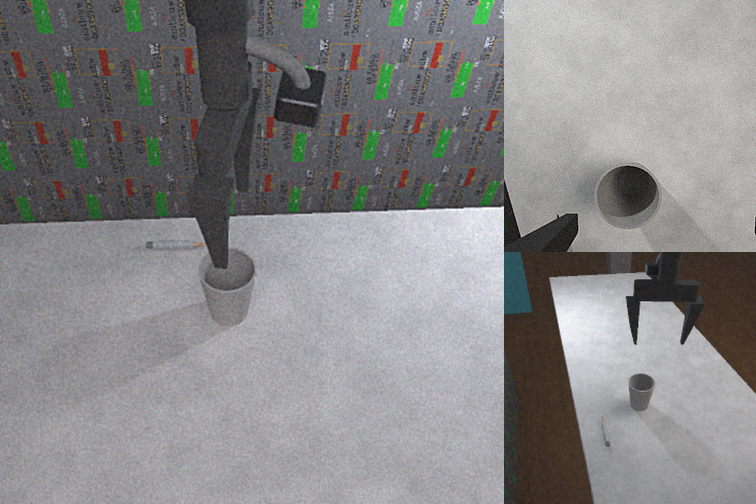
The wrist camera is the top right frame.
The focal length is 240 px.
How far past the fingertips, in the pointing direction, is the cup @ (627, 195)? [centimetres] about 19.5 cm
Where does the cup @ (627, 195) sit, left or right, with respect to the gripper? left
